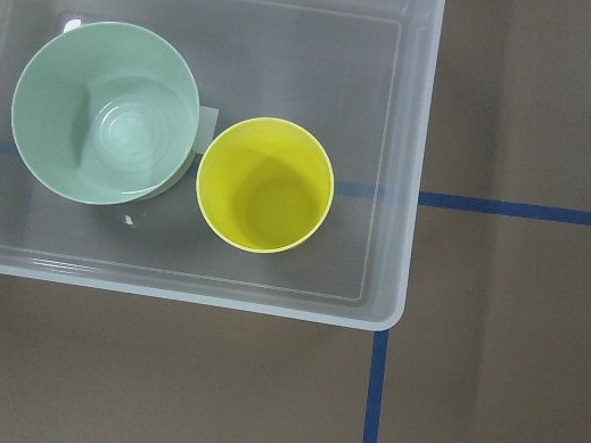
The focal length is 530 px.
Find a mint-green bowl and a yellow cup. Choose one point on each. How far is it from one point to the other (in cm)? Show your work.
Mint-green bowl: pixel (107, 98), depth ≈ 37.9 cm
Yellow cup: pixel (267, 174), depth ≈ 36.1 cm
Gap across the image ≈ 13.0 cm
Depth gap = 37.9 − 36.1 = 1.8 cm
Total distance = √(gap across the image² + depth gap²) = √(13.0² + 1.8²) = 13.1 cm
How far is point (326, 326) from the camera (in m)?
0.366
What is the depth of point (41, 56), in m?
0.339
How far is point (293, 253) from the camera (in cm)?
37.1
